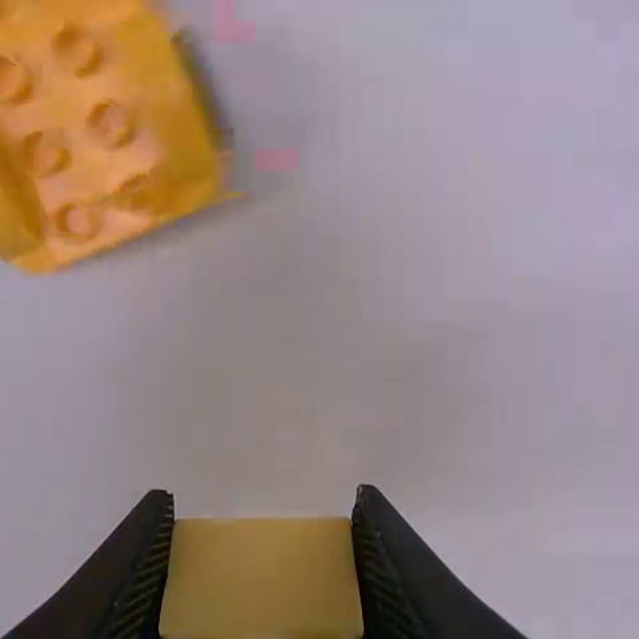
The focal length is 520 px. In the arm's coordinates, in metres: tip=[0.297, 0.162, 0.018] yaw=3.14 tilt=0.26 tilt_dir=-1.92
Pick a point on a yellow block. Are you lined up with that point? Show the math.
Yellow block: pixel (260, 578)
Spot straight below the gripper: (261, 517)
Offset right in the picture ≈ -0.001 m
Offset up in the picture ≈ -0.003 m
Picture right, in the arm's axes = (cos(yaw), sin(yaw)) = (cos(3.14), sin(3.14)) = (-1.000, 0.002)
Picture up, in the arm's axes = (-sin(yaw), cos(yaw)) = (-0.002, -1.000)
Move = offset right × picture right + offset up × picture up = -0.001 × (-1.000, 0.002) + (-0.003) × (-0.002, -1.000) = (0.001, 0.003) m
Goal = tip + move = (0.297, 0.162) + (0.001, 0.003) = (0.298, 0.165) m
Length of the move = √(0.001² + 0.003²) = 0.003 m
Lined up (within 0.02 m)? 0.003 < 0.02, so yes
